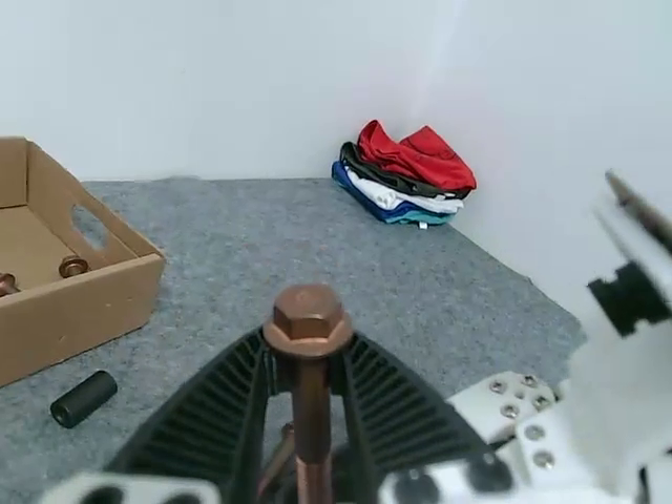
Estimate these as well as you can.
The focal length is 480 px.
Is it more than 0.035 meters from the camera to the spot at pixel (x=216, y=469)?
Yes.
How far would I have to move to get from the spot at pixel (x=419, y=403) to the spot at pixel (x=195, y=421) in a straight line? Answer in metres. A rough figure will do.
0.04 meters.
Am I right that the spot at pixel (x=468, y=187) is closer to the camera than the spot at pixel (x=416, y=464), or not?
No.
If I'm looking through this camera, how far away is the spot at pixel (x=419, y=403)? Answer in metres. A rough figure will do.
0.10 meters.
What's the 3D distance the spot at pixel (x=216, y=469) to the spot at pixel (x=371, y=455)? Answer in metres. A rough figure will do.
0.03 meters.
